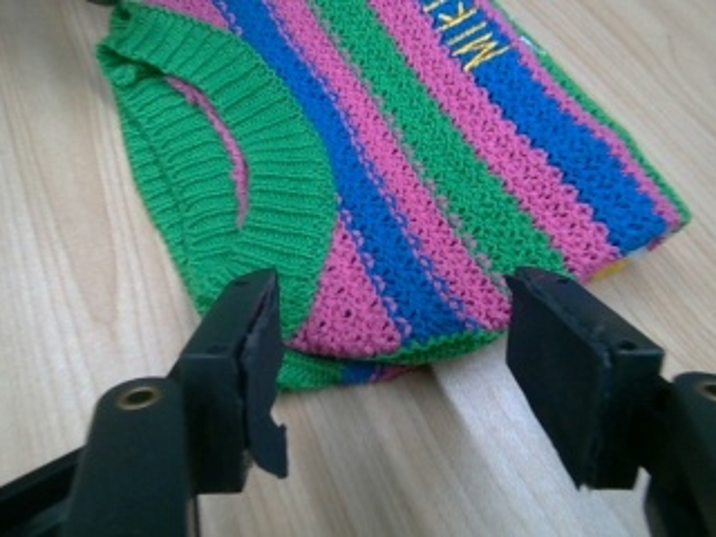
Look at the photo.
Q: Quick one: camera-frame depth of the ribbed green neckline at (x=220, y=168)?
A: 13.5 centimetres
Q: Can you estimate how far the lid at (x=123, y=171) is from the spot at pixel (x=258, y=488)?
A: This photo doesn't show any lid.
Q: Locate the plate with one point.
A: I can't spot any plate.
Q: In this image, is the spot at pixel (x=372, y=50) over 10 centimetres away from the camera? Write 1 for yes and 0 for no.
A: 1
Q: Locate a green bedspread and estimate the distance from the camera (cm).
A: This photo doesn't show any green bedspread.
